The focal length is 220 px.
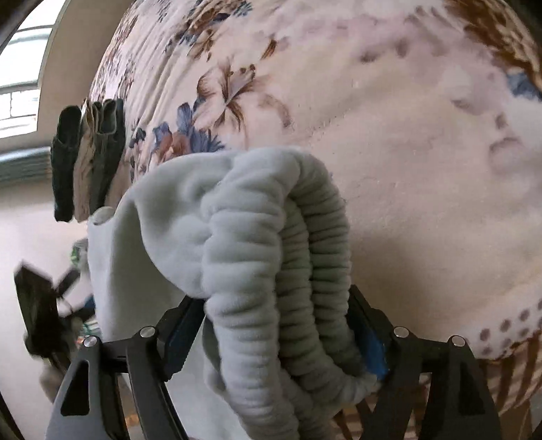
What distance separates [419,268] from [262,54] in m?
0.229

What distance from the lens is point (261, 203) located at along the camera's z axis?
0.065 meters

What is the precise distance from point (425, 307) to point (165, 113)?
1.283 feet

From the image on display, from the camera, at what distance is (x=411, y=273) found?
12.2 centimetres

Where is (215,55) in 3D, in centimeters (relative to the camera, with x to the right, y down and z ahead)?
(-7.0, -20.6, 20.4)

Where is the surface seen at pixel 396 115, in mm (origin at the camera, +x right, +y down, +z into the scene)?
(83, -71, 114)

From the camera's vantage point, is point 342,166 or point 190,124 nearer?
point 342,166

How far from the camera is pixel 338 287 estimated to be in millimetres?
83

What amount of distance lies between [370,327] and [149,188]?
0.407 feet

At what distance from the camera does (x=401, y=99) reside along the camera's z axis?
0.358 feet

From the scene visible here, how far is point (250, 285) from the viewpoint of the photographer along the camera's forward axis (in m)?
0.062

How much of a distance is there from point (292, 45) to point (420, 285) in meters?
0.222

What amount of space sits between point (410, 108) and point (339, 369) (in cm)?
15.8

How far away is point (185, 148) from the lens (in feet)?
0.811

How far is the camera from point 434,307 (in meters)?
0.111

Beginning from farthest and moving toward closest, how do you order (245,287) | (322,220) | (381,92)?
(381,92)
(322,220)
(245,287)

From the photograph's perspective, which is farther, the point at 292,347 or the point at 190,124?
the point at 190,124

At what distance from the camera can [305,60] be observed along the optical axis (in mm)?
143

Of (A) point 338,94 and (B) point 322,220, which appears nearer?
(B) point 322,220

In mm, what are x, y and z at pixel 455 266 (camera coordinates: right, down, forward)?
(123, 30, 102)

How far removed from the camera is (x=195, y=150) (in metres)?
0.236

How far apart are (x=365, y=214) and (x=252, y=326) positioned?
0.363ft

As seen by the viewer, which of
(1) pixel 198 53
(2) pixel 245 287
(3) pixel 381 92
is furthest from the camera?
(1) pixel 198 53
